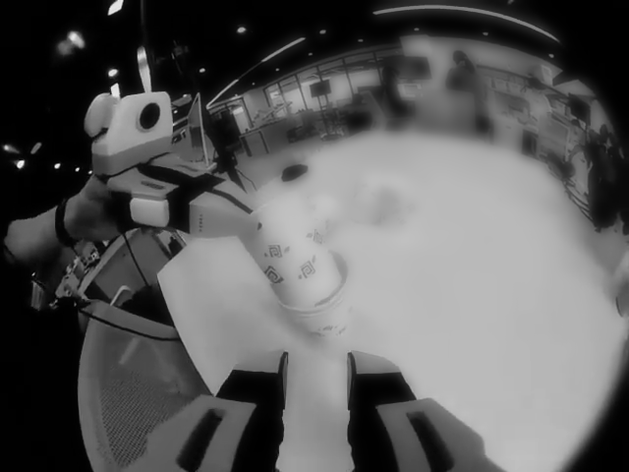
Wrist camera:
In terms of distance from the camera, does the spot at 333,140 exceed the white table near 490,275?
yes
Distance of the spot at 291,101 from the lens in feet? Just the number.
14.5
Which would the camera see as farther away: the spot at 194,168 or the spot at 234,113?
spot at 234,113
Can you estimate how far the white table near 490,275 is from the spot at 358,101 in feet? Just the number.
14.5
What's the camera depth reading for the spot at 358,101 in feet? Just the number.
11.0
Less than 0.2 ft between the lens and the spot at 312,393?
no
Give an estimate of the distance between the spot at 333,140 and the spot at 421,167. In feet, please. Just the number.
12.9
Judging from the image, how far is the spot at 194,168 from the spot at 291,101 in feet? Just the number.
19.0
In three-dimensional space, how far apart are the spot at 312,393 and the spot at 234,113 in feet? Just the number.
22.5
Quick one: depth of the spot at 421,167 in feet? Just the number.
1.7
